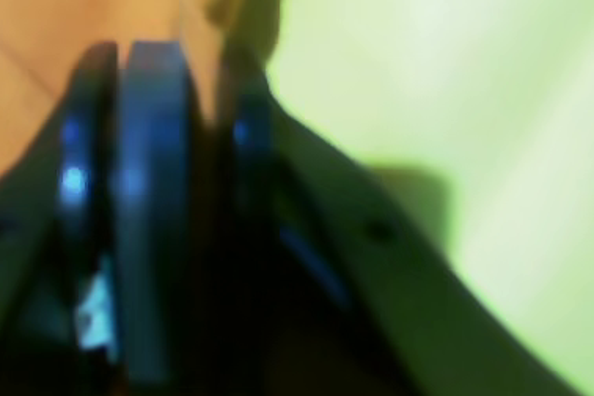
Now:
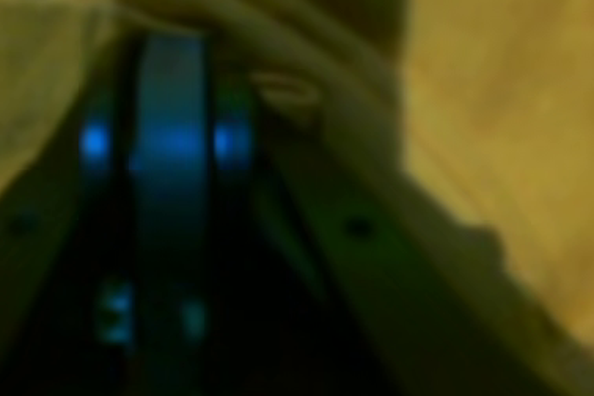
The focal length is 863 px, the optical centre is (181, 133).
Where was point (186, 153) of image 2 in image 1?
moved
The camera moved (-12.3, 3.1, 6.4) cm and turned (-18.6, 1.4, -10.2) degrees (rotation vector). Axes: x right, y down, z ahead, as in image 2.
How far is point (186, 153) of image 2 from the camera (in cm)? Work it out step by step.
Match in image 1: it moved, so can't triangulate
Estimated depth ≈ 9.3 cm
